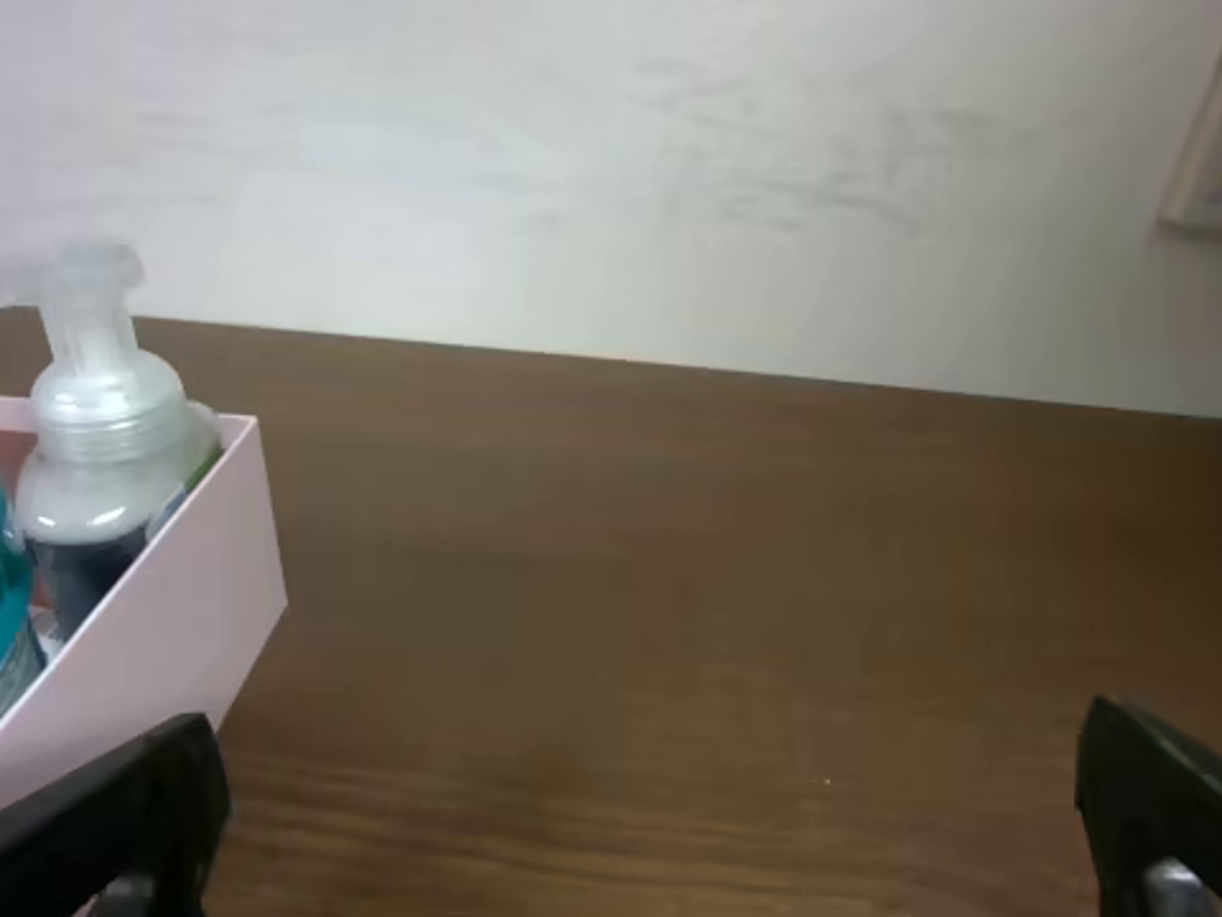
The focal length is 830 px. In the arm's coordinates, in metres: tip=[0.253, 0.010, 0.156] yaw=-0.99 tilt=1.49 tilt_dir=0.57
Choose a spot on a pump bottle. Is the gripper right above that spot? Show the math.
Pump bottle: at (92, 436)
Where the gripper would land: below the picture
Error right in the picture ≈ -0.154 m
Error up in the picture ≈ 0.151 m
Picture right, in the arm's axes = (cos(yaw), sin(yaw)) = (cos(-0.99), sin(-0.99)) = (0.549, -0.836)
Picture up, in the arm's axes = (-sin(yaw), cos(yaw)) = (0.836, 0.549)
Move = error right × picture right + error up × picture up = -0.154 × (0.549, -0.836) + 0.151 × (0.836, 0.549) = (0.042, 0.212) m
Goal = tip + move = (0.253, 0.010) + (0.042, 0.212) = (0.295, 0.222) m
Length of the move = √(0.042² + 0.212²) = 0.216 m
Lined up (within 0.02 m)? 0.216 ≥ 0.02, so no
